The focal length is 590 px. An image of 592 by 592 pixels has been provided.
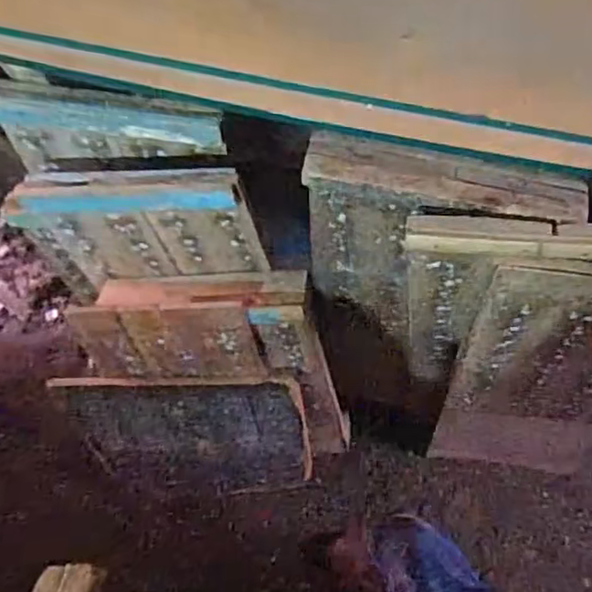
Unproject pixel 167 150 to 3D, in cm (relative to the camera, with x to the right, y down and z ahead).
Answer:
(-16.7, -20.5, 86.0)

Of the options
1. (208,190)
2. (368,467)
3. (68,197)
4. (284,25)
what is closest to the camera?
(284,25)

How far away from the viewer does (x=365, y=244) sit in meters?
0.769

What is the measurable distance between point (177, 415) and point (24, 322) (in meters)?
0.615

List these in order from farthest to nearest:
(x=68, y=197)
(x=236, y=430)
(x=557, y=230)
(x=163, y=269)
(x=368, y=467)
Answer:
(x=368, y=467) → (x=236, y=430) → (x=163, y=269) → (x=68, y=197) → (x=557, y=230)

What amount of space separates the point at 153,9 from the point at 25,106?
22.5 cm

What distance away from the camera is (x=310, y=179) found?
25.76 inches

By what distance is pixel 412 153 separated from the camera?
2.125ft

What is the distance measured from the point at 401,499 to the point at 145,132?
906mm

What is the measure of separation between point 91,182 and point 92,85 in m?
0.125

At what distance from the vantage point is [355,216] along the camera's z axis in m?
0.723

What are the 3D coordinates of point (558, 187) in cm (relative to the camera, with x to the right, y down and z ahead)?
(29.5, -12.2, 61.3)

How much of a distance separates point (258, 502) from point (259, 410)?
24.9cm

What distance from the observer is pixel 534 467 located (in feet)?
3.968

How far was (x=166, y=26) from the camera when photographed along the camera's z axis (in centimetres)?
69.5

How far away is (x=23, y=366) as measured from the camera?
155.5cm

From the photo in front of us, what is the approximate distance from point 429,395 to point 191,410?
484 mm

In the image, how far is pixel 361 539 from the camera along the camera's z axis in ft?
4.184

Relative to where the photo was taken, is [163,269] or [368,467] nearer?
[163,269]

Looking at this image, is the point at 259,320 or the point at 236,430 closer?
the point at 259,320

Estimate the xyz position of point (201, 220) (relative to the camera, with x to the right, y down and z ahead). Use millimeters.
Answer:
(-122, -108, 862)

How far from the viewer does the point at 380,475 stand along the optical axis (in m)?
1.286

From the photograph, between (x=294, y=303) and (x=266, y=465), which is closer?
(x=294, y=303)
